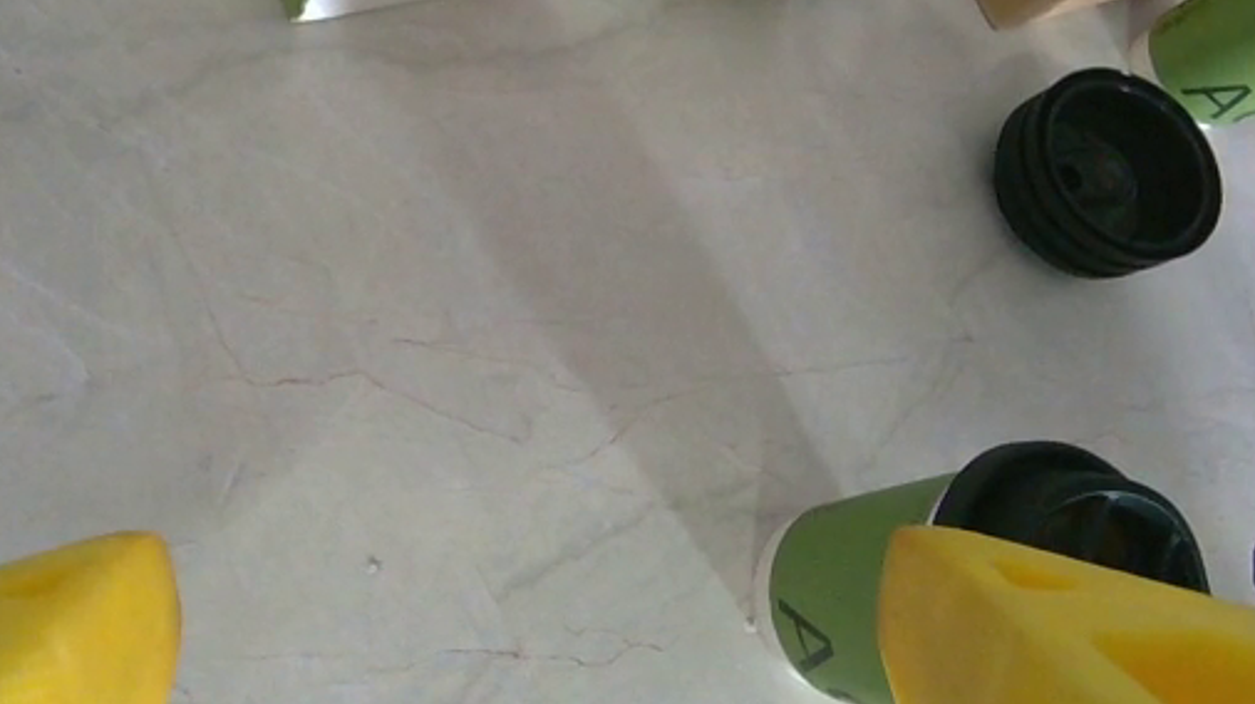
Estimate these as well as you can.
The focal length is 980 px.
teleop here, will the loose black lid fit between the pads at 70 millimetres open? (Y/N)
N
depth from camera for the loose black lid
434 millimetres
